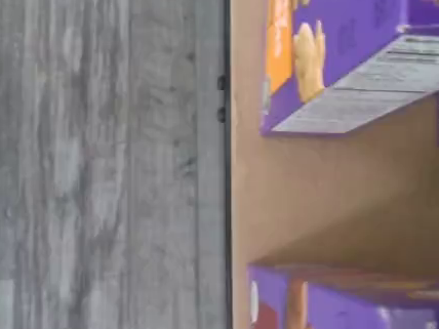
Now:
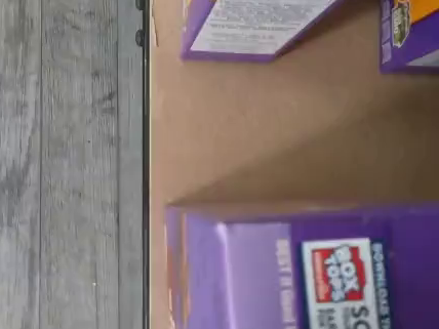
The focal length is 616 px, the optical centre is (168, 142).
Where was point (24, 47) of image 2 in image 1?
[114, 120]
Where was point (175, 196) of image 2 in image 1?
[254, 257]
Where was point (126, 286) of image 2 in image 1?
out of view
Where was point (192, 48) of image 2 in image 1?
[274, 129]
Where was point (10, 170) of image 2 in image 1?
[102, 229]
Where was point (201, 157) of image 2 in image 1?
[279, 223]
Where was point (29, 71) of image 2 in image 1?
[118, 141]
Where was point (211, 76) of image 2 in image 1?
[287, 150]
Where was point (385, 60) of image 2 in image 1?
out of view
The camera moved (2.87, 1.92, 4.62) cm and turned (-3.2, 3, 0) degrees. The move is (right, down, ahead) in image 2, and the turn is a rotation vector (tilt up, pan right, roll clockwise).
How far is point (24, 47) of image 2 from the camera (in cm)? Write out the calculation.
In image 1: (114, 120)
Lens distortion: small
Corrected for the turn = (114, 120) rotated by (3.2, -3, 0) degrees = (81, 85)
Parallax in x = 81 - 24 = 57 px
Pixels from centre = 81 - 168 = -87 px
Depth = (focal length * move right - pixels from centre * move ahead) / parallax = (616 * 2.87 - (-87) * 4.62) / 57 = (1767.92 - (-401.94)) / 57 = 2169.86 / 57 = 38.1 cm
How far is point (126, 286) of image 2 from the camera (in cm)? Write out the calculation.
In image 1: out of view, so can't triangulate
Depth ~ 37.4 cm
